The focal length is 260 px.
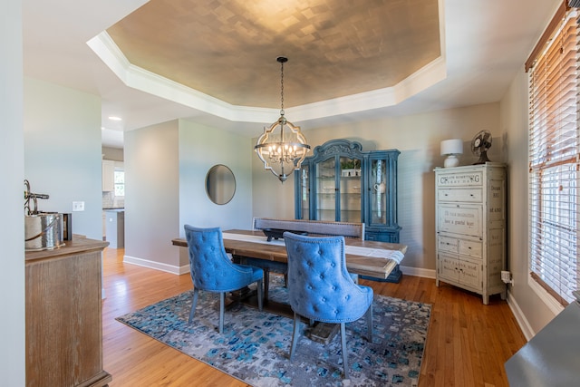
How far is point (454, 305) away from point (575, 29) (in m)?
2.57

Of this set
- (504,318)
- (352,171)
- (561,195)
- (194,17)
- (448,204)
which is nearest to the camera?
(561,195)

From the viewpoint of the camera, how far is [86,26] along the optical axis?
73.4 inches

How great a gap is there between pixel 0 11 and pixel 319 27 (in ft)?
6.54

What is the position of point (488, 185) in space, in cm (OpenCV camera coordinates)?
(218, -9, 289)

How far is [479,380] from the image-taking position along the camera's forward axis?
173 cm

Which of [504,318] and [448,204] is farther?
[448,204]

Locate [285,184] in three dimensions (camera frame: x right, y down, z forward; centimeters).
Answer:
(-8, -18, 511)

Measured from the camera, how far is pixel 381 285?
3537 mm

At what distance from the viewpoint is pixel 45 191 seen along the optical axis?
110 inches

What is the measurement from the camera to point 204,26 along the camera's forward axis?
222 centimetres

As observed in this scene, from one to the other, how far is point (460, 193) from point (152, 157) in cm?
451

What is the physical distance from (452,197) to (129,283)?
4435 millimetres

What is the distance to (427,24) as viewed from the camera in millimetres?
2197

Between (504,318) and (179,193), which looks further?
(179,193)

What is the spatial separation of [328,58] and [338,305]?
239 cm

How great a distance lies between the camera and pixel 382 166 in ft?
12.6

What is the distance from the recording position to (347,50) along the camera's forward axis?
2607 mm

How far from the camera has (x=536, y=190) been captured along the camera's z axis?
211 centimetres

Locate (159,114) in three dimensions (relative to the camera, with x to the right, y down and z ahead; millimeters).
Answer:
(-1929, -1161, 3877)

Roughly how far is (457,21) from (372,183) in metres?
2.33

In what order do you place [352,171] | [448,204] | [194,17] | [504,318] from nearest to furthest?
[194,17]
[504,318]
[448,204]
[352,171]

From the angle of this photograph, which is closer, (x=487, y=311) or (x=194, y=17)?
(x=194, y=17)
